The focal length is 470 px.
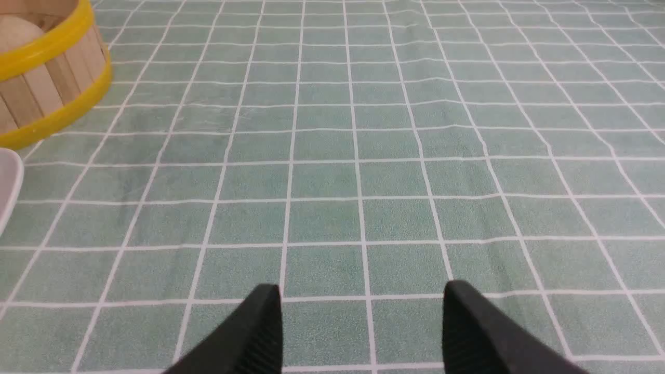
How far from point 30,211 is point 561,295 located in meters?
0.33

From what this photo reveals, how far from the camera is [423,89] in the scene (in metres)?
0.42

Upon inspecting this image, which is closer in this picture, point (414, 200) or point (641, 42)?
point (414, 200)

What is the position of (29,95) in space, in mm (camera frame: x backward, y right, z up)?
(-342, -226, 72)

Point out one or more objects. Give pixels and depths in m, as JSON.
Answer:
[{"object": "basket", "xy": [50, 88], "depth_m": 0.354}]

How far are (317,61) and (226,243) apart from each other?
9.42 inches

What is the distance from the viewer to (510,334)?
88mm

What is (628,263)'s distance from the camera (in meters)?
0.28

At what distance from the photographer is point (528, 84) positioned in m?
0.43

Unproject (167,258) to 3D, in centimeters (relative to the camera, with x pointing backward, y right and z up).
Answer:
(-27.9, -10.3, -3.7)

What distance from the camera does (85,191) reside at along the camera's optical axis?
12.62 inches

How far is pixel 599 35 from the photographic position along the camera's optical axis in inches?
19.94

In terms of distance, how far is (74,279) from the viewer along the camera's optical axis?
267 millimetres

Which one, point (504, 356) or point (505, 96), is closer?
point (504, 356)

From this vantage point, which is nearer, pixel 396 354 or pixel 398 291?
pixel 396 354

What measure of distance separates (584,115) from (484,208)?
154 millimetres

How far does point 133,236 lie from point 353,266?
0.14 metres

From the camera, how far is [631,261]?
0.917 feet
